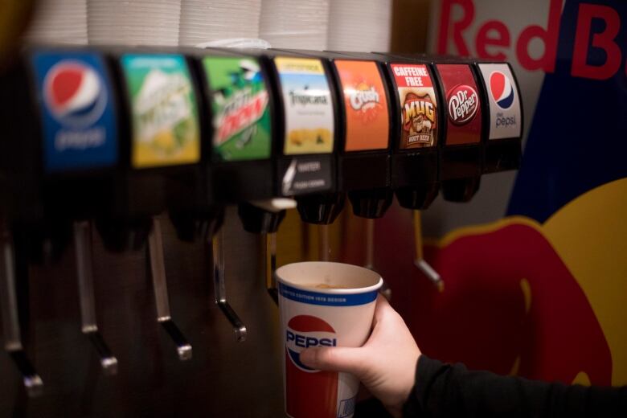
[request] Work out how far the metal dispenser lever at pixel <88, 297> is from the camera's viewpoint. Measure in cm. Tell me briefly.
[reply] Close to 84.0 cm.
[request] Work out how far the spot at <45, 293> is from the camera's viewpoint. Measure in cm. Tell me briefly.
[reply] Close to 87.7 cm.
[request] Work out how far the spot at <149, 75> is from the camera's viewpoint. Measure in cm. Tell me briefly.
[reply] Close to 73.0 cm.
